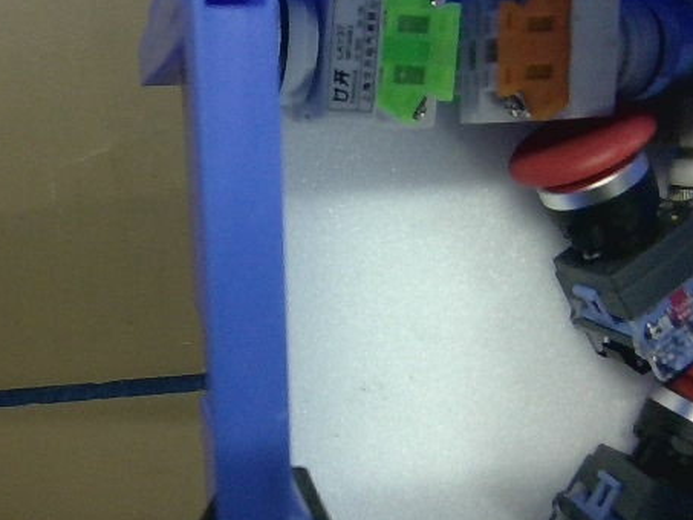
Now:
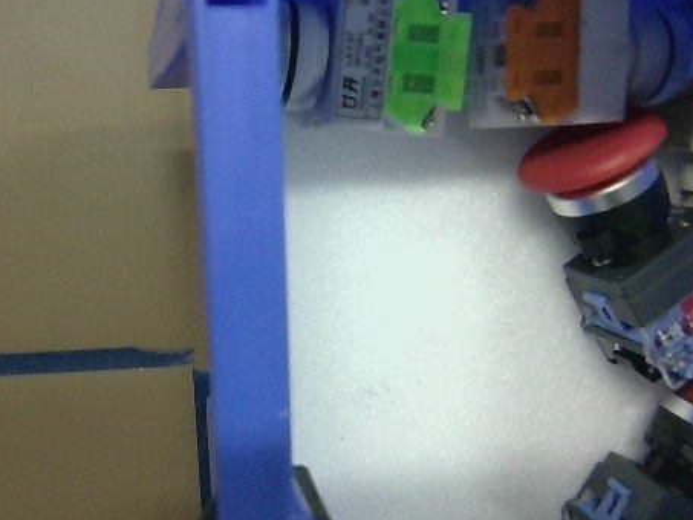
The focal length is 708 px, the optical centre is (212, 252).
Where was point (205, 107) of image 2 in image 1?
moved
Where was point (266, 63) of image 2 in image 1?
moved
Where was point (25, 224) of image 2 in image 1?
out of view
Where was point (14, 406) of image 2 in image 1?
out of view
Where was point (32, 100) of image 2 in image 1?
out of view
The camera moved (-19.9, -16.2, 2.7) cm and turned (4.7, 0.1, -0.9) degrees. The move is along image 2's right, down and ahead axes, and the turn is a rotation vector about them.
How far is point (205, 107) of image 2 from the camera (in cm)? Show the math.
Same point in image 1: it moved, so can't triangulate
Estimated depth: about 9.2 cm
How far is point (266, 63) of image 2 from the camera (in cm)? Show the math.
Same point in image 1: it moved, so can't triangulate
Estimated depth: about 9.2 cm
